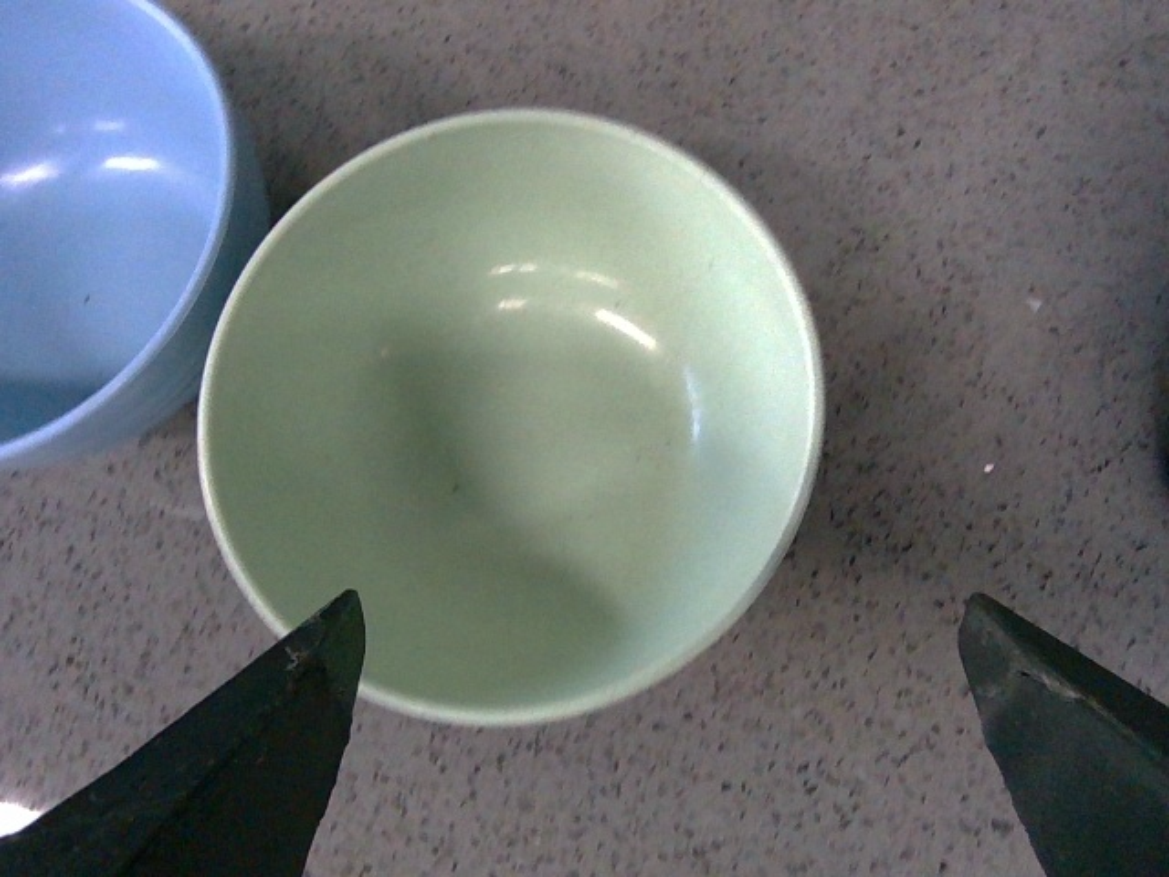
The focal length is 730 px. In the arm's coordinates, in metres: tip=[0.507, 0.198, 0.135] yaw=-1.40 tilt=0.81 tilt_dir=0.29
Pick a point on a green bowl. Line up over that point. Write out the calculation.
Green bowl: at (514, 401)
Where the gripper would land: (652, 625)
Offset right in the image ≈ -0.040 m
Offset up in the image ≈ 0.065 m
Image right, in the arm's axes = (cos(yaw), sin(yaw)) = (cos(-1.40), sin(-1.40)) = (0.170, -0.985)
Image up, in the arm's axes = (-sin(yaw), cos(yaw)) = (0.985, 0.170)
Move = offset right · image right + offset up · image up = -0.040 · (0.170, -0.985) + 0.065 · (0.985, 0.170) = (0.057, 0.050) m
Goal = tip + move = (0.507, 0.198) + (0.057, 0.050) = (0.564, 0.248) m
Length of the move = √(0.057² + 0.050²) = 0.076 m
Lined up to begin with (within 0.02 m)? 0.076 ≥ 0.02, so no
